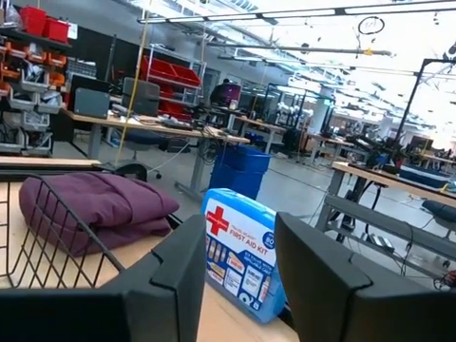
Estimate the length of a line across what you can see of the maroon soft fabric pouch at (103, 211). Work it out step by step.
Real span ~ 24.8 cm
Endpoints: (25, 219), (177, 205)
Span in the image = sqrt((177 - 25)**2 + (219 - 205)**2) = 153 px
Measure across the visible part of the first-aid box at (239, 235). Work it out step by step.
Real span ~ 16.0 cm
Endpoints: (235, 192), (249, 314)
Span in the image = sqrt((249 - 235)**2 + (314 - 192)**2) = 123 px
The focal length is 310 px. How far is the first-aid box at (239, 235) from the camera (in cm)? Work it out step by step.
Distance = focal length * real span / span in the image = 310 * 16.0 / 123 = 40.3 cm
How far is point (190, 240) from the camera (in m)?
0.081
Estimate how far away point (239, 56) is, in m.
5.317
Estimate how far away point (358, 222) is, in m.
2.747
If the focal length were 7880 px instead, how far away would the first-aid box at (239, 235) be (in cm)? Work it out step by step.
Distance = focal length * real span / span in the image = 7880 * 16.0 / 123 = 1025.0 cm
